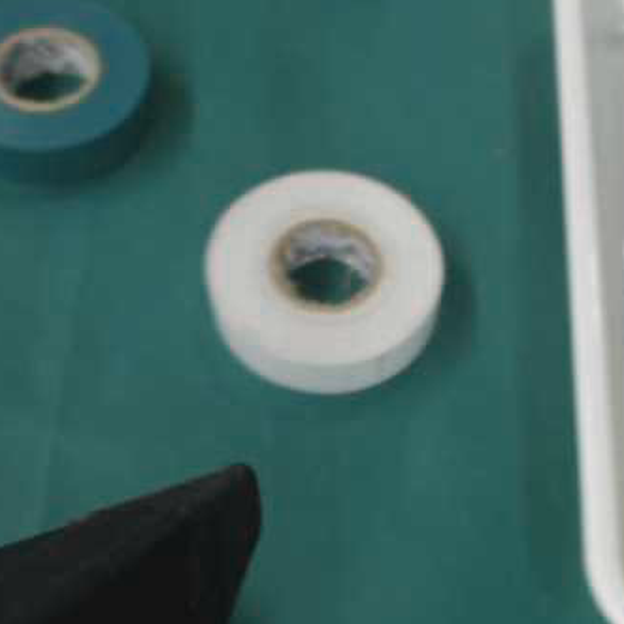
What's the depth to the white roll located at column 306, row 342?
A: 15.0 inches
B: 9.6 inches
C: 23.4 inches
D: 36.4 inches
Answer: A
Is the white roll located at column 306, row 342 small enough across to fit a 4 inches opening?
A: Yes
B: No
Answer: A
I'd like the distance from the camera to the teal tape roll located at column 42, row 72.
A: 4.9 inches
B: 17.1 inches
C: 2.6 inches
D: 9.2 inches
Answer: B
